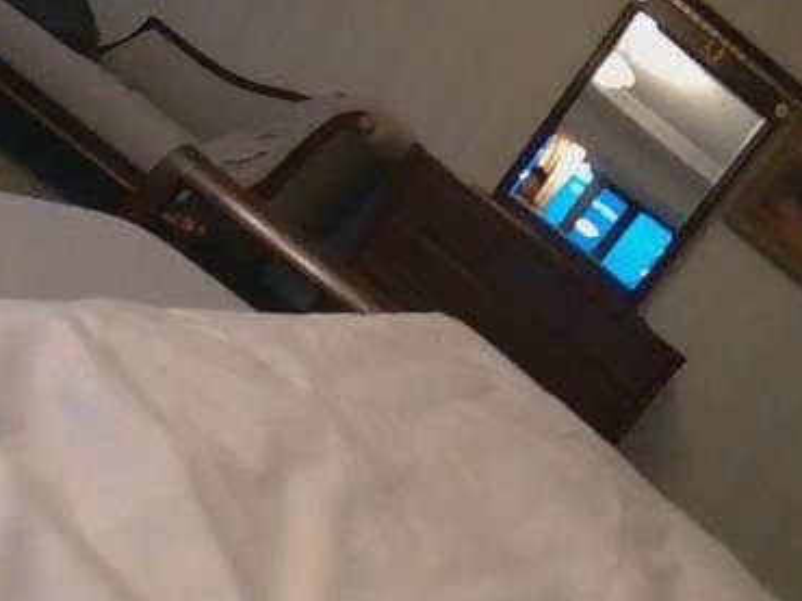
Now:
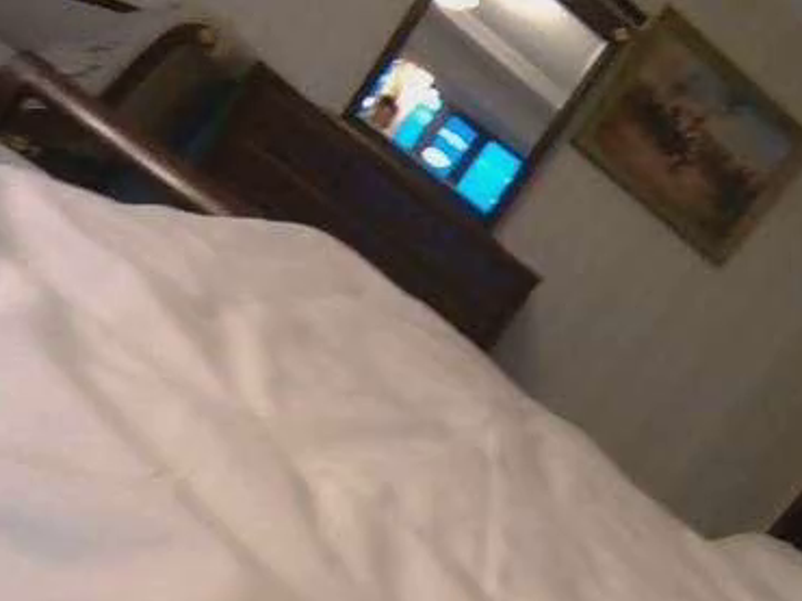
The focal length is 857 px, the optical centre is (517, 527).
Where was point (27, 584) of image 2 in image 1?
out of view
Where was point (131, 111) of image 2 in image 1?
[283, 200]
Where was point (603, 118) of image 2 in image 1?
[760, 193]
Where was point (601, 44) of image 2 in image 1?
[760, 120]
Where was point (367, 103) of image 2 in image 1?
[520, 177]
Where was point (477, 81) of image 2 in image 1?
[631, 156]
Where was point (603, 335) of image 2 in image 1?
[749, 416]
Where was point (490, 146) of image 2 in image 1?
[642, 218]
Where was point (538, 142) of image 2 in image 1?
[690, 217]
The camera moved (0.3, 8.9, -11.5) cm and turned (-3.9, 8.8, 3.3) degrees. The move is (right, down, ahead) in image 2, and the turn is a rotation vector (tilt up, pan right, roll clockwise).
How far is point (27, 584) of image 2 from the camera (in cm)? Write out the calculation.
Same point in image 1: out of view, so can't triangulate
Estimated depth ≈ 20.1 cm
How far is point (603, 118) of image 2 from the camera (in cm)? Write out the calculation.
Same point in image 1: (760, 193)
Lens distortion: small
Corrected for the turn = (760, 193) rotated by (3.9, -8.8, -3.3) degrees = (607, 125)
Disparity in y = 125 - 118 = 7 px, too small to triangulate
Estimated depth ≈ 330.8 cm
